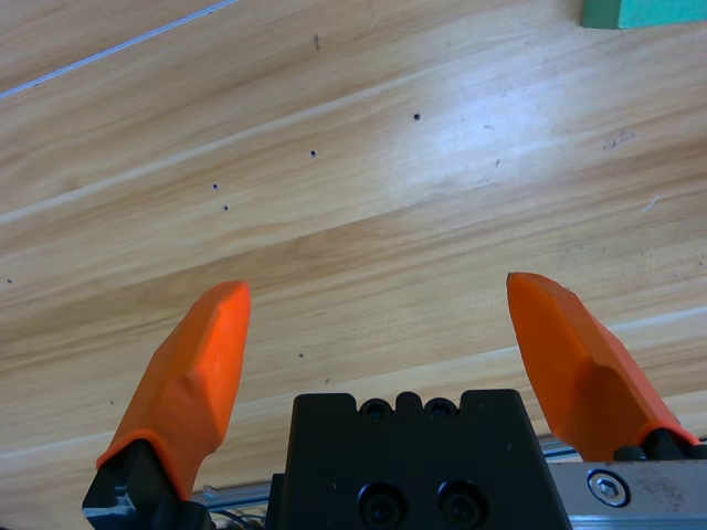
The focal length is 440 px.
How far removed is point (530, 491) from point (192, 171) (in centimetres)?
27.3

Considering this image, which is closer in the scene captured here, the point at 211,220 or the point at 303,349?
the point at 211,220

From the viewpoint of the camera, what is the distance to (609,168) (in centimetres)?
26.8

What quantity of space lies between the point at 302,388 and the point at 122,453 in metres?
0.307

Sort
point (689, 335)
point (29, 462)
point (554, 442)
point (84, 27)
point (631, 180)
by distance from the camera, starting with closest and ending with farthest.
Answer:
point (84, 27) → point (631, 180) → point (689, 335) → point (554, 442) → point (29, 462)

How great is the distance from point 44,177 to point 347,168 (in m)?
0.203

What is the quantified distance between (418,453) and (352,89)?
0.748 feet

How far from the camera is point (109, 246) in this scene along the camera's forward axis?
31.3 centimetres

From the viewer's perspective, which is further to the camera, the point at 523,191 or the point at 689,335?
the point at 689,335

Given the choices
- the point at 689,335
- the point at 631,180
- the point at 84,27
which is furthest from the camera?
the point at 689,335

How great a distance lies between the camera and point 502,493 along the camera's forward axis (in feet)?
0.200

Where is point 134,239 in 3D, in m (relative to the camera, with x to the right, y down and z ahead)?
(-0.156, -0.021, 0.309)

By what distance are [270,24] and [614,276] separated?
0.919 ft

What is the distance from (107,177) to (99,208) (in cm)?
2.5

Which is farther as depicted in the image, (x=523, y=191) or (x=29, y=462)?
(x=29, y=462)

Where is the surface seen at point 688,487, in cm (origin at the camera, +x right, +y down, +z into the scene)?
(5.1, 3.3, 6.5)

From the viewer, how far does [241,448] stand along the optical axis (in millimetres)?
424

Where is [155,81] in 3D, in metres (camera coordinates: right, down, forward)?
(-0.116, -0.111, 0.254)

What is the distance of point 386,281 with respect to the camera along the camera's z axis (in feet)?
1.043

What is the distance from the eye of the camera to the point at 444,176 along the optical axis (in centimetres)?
27.6

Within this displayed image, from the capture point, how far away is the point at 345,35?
0.238 metres

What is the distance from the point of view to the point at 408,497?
2.38 inches

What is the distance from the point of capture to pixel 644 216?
0.284 metres
